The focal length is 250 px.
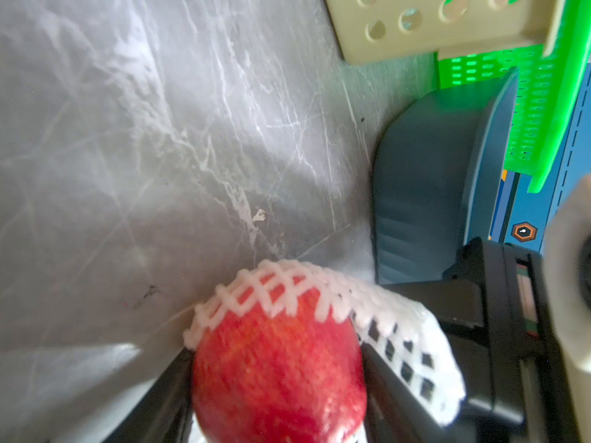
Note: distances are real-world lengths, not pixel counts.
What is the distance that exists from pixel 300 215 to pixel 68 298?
3.98 inches

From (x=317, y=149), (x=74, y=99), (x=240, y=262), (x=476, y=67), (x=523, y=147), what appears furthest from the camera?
(x=523, y=147)

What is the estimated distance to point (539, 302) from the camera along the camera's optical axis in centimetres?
11.9

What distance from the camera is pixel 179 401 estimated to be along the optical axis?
7.5cm

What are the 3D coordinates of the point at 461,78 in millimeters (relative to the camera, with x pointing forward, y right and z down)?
(258, 165, -134)

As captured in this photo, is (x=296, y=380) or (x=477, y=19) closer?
(x=296, y=380)

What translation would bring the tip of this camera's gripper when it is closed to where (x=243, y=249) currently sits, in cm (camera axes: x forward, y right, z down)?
(1.5, -1.7, -3.7)

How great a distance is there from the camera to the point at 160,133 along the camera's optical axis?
0.250 feet

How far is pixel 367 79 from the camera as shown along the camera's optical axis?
163mm

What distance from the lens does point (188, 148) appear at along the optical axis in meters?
0.08

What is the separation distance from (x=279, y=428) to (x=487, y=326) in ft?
0.31

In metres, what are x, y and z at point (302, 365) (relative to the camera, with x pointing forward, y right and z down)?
(0.073, 0.002, 0.039)

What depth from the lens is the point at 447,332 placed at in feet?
0.38

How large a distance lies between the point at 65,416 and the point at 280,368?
67 millimetres

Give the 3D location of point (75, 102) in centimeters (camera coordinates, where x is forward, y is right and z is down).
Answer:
(5.9, -5.7, -2.9)

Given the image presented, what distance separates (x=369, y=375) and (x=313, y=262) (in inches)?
2.88

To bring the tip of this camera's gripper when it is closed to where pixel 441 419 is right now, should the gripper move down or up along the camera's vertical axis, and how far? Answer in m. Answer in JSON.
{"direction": "down", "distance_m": 0.017}

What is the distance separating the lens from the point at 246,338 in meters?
0.08

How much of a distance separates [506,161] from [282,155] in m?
0.30

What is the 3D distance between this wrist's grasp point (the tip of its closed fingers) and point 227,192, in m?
0.06

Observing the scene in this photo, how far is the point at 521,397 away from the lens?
0.10 meters

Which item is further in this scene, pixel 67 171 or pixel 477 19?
pixel 477 19

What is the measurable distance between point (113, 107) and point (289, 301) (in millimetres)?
75

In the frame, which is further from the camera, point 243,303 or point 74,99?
point 243,303

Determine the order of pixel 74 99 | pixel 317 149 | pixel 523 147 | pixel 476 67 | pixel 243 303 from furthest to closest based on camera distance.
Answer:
pixel 523 147 > pixel 476 67 > pixel 317 149 > pixel 243 303 > pixel 74 99

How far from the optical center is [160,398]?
0.07 meters

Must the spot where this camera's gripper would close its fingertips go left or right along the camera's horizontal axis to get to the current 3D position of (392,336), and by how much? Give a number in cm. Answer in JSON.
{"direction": "right", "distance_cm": 4.3}
